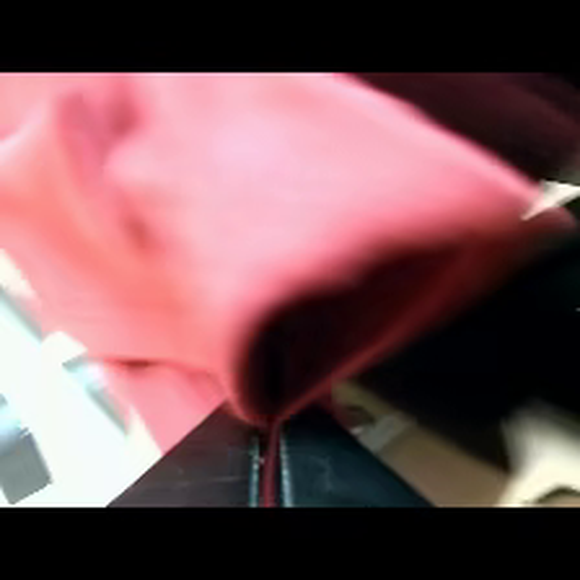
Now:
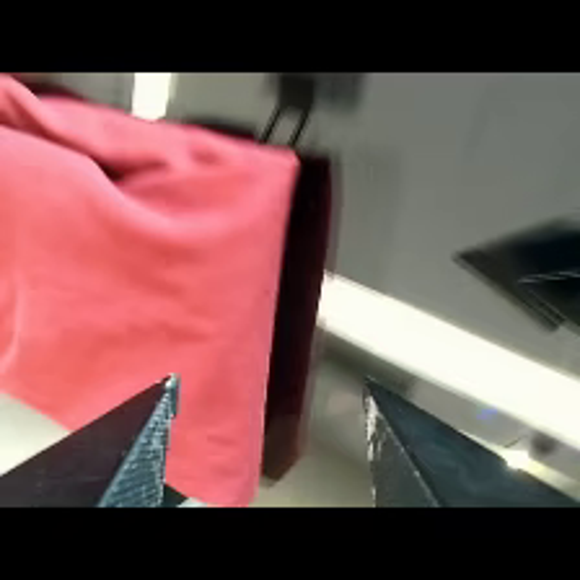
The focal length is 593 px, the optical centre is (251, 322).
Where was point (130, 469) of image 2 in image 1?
on the gripper
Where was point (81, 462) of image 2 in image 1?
on the gripper
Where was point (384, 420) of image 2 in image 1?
on the gripper
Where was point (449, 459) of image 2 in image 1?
on the gripper
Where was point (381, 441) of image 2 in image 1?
on the gripper
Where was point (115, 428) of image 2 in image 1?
on the gripper
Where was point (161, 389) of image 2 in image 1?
on the gripper
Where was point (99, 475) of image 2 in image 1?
on the gripper
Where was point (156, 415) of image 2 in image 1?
on the gripper
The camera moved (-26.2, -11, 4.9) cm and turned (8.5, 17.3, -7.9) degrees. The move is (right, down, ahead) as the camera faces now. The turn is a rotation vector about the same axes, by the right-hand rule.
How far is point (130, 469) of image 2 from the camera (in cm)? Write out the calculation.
Same point in image 1: it moves with the camera, so can't triangulate
Estimated depth ≈ 12.8 cm
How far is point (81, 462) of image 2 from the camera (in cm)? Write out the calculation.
Same point in image 1: it moves with the camera, so can't triangulate
Estimated depth ≈ 11.4 cm
